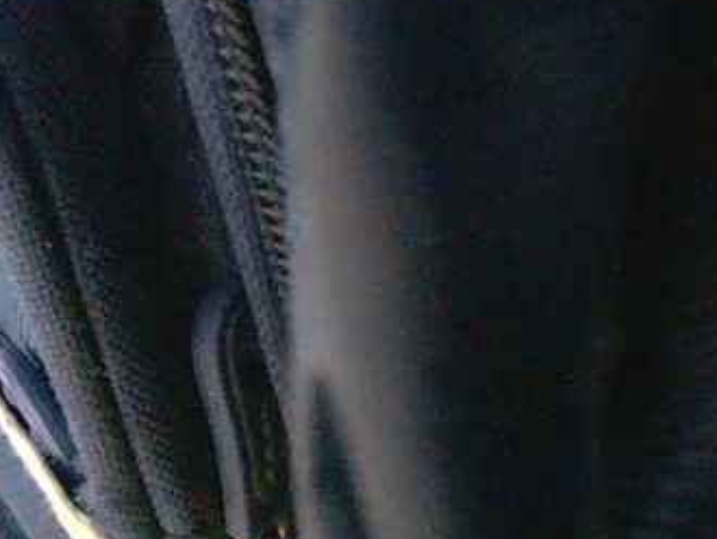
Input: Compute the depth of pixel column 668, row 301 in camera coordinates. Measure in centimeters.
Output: 5.9 cm
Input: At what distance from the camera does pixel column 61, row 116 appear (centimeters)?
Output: 10.4 cm
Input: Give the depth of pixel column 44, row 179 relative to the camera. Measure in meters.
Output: 0.106 m
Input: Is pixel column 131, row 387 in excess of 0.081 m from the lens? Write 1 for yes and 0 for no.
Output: 1
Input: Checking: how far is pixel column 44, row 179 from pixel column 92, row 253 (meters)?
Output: 0.011 m
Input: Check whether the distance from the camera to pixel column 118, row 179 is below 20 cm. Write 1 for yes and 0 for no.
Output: 1
